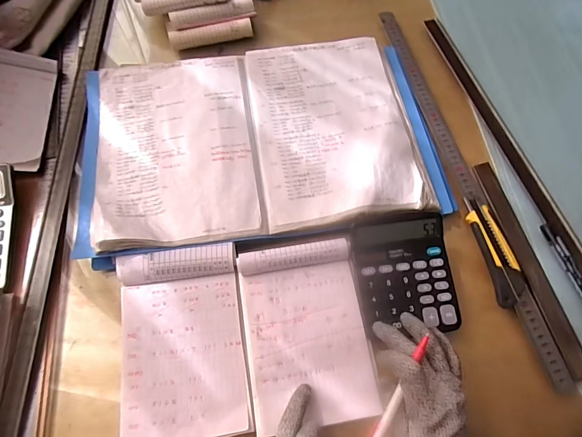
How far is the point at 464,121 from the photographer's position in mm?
564

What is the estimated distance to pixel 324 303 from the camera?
43.4 centimetres

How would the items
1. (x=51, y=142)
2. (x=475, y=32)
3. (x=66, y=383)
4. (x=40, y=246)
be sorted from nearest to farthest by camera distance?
(x=66, y=383) < (x=40, y=246) < (x=51, y=142) < (x=475, y=32)

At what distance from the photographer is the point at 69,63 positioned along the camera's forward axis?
636 mm

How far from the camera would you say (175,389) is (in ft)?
1.30

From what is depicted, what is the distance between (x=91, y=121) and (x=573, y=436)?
2.435 feet

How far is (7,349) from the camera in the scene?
42.0cm

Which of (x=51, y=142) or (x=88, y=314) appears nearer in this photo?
(x=88, y=314)

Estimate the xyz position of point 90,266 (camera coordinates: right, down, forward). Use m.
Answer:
(-0.253, 0.060, 0.457)

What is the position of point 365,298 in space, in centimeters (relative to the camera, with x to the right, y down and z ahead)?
(8.9, 9.5, 43.0)

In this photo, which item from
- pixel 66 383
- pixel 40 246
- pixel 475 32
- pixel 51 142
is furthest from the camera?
pixel 475 32

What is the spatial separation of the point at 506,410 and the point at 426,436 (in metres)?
0.16

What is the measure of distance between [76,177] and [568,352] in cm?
66.6

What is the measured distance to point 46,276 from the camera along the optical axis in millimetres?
451

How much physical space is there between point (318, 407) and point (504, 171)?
41.0cm

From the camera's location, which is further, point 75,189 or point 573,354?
point 75,189

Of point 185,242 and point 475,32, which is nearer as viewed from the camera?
point 185,242

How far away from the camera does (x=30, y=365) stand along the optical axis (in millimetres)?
405

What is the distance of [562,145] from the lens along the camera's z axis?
0.55 metres

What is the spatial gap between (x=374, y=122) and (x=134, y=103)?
0.36m

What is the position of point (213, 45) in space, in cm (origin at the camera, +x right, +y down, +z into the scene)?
(-13.1, -29.3, 61.4)

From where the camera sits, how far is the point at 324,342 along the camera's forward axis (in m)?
0.42

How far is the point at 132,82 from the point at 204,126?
0.479 feet
